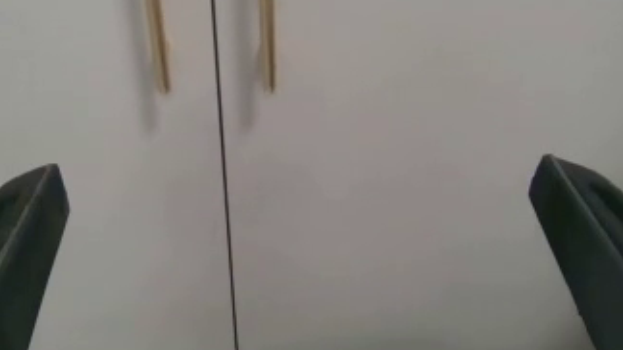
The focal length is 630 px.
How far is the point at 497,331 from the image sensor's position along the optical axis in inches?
25.76

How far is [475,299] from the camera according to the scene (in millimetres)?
626

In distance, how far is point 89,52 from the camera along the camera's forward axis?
458mm

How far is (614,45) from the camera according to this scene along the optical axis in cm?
49.6

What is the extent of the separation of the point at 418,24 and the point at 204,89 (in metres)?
0.17

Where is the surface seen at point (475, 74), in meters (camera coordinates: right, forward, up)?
(0.124, 0.497, 0.077)

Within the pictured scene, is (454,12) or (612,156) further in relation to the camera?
(612,156)

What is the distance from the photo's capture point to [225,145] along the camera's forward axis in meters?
0.51

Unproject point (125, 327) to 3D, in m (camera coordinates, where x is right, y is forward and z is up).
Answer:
(-0.185, 0.609, -0.152)

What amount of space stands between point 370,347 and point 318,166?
230mm

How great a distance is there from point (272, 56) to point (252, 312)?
0.904 feet

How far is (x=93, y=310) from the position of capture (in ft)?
1.95

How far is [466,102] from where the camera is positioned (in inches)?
20.06

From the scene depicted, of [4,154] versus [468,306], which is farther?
[468,306]

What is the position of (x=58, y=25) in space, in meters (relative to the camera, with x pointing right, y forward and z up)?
(-0.182, 0.445, 0.108)

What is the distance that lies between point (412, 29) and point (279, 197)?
0.17 m

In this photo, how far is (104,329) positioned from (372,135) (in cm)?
32.8

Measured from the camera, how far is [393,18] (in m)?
0.47

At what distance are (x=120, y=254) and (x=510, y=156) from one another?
13.78 inches

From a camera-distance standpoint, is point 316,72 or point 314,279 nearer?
point 316,72

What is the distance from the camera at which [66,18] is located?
44.3 centimetres
